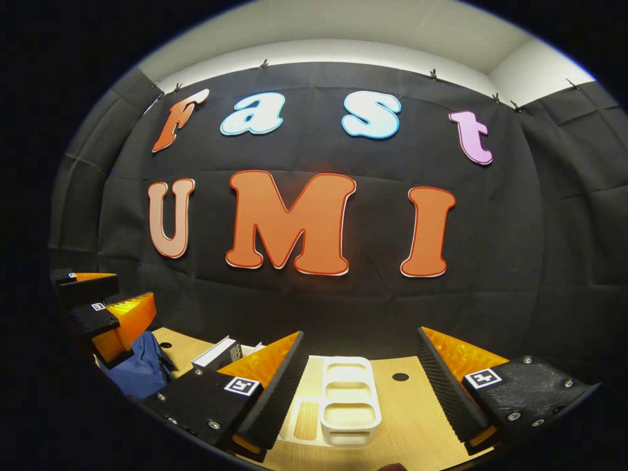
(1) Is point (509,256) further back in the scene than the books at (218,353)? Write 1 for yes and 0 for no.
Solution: 1
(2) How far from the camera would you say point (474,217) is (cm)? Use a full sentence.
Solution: Point (474,217) is at a depth of 51.4 centimeters.
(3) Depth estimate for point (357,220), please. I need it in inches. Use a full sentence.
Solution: Point (357,220) sits 21.4 inches from the camera.
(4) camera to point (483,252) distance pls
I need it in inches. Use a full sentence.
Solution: The distance from the camera to point (483,252) is 20.1 inches.
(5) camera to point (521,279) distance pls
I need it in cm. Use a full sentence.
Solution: The depth of point (521,279) is 47.4 centimeters.
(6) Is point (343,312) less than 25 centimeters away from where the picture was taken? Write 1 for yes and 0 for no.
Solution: 0
